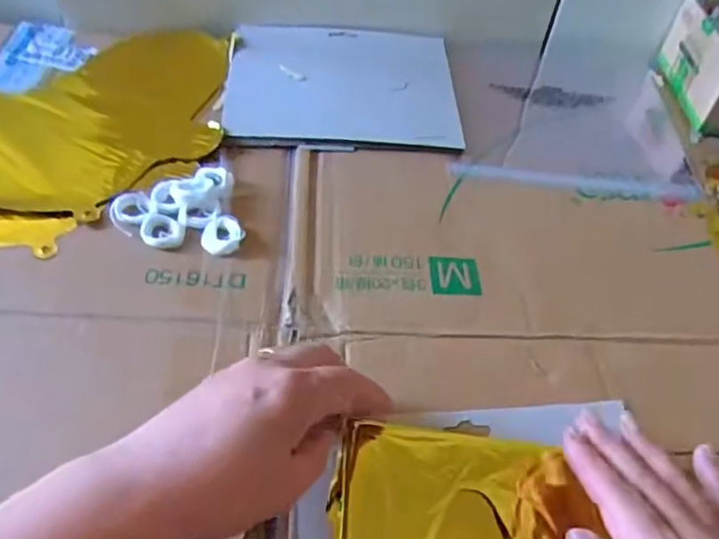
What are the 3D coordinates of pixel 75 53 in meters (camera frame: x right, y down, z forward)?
(-0.255, -0.194, 0.590)

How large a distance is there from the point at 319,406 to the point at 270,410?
1.03 inches

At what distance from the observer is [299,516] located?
0.33 metres

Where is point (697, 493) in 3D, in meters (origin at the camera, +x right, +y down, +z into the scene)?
(0.161, 0.107, 0.313)

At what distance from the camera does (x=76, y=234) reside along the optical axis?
1.459 ft

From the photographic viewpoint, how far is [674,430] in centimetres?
38.0

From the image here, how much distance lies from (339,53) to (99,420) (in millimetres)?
397

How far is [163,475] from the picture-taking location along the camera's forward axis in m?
0.26

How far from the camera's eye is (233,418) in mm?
274

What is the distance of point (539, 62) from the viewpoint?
660 millimetres

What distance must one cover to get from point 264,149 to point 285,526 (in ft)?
0.95

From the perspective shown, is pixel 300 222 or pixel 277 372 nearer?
pixel 277 372

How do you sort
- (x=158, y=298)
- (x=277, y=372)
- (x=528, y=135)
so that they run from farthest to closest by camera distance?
(x=528, y=135)
(x=158, y=298)
(x=277, y=372)

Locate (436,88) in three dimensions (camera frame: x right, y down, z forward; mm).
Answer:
(69, -162, 587)

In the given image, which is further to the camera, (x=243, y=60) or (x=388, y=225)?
(x=243, y=60)

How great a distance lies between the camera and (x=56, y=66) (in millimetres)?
559

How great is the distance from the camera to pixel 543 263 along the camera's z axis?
1.503ft

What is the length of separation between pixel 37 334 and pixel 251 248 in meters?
0.14

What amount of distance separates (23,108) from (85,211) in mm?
132

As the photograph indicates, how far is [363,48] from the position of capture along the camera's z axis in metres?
0.61

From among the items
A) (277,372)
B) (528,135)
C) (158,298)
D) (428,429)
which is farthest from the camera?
(528,135)

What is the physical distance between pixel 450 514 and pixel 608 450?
0.09m
